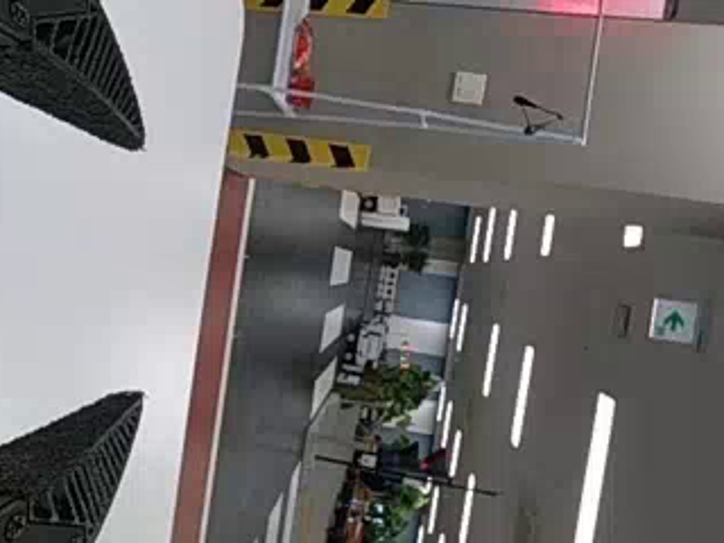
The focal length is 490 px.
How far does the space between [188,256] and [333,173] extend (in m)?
1.824

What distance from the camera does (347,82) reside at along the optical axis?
2.037 meters

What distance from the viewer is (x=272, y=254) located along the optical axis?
3.824 metres

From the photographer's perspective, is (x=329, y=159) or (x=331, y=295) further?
(x=331, y=295)

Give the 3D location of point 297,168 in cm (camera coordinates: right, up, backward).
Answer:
(-30.1, 47.6, -225.6)

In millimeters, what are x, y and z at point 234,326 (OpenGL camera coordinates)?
(-852, -369, -3219)

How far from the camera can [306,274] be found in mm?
5157

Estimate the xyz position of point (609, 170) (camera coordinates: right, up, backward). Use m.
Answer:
(0.953, 0.389, -1.930)

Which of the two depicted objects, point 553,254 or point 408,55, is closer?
point 408,55

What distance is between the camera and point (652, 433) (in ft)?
10.380

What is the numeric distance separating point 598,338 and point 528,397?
80.49 inches

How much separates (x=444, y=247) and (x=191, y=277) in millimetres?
12899

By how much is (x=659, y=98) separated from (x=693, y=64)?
17.6 cm

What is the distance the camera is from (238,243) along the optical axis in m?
3.007

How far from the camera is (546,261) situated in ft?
20.179

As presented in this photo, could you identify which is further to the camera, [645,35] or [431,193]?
[431,193]

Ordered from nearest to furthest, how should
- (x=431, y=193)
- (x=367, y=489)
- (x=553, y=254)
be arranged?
(x=431, y=193) → (x=553, y=254) → (x=367, y=489)

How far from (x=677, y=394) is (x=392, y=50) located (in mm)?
2558

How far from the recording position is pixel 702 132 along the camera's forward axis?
6.222 feet

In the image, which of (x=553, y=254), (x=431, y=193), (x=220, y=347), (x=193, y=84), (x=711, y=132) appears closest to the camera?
(x=193, y=84)

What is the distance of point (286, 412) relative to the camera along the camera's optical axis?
508.1 centimetres

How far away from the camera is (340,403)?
8.454 m

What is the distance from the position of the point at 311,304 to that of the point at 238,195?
2781 millimetres
